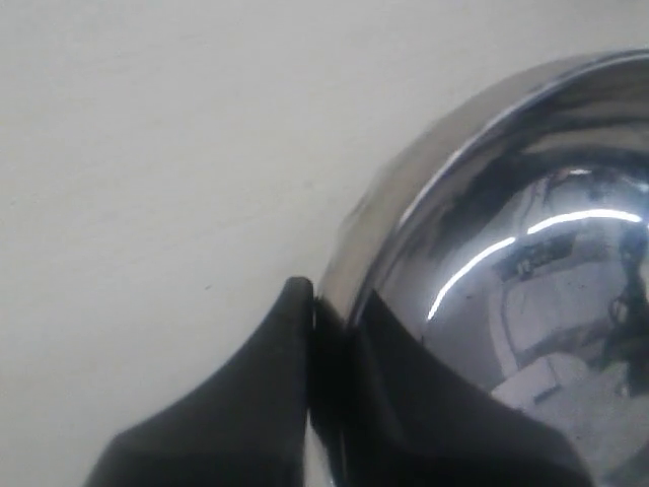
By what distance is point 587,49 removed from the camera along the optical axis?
26.2 cm

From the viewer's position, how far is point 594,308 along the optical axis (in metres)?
0.154

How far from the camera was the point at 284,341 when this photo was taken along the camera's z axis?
0.303ft

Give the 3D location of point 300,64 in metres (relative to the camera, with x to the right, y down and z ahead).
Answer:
(-0.010, -0.075, 0.240)

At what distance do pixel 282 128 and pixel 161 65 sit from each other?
0.061 m

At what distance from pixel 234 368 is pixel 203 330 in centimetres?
16.0

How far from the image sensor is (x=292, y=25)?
239 millimetres

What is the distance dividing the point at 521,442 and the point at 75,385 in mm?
220

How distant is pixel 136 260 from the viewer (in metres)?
0.229

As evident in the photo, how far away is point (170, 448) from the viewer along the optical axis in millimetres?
56

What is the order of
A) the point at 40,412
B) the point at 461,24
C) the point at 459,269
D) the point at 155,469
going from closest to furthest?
the point at 155,469, the point at 459,269, the point at 40,412, the point at 461,24

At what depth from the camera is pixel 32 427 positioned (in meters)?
0.222

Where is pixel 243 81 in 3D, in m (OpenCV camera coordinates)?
(-0.037, -0.066, 0.235)

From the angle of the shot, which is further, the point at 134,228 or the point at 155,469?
the point at 134,228

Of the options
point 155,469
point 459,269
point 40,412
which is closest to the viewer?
point 155,469

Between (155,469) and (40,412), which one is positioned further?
(40,412)

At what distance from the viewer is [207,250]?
0.234 m

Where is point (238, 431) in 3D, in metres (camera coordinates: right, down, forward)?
(-0.010, 0.026, 0.061)

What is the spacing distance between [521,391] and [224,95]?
17.3cm

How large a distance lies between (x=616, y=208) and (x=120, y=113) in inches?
7.89

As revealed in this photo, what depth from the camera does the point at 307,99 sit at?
24.0cm

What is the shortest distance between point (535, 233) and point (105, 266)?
17.9 centimetres

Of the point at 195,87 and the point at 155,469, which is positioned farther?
the point at 195,87
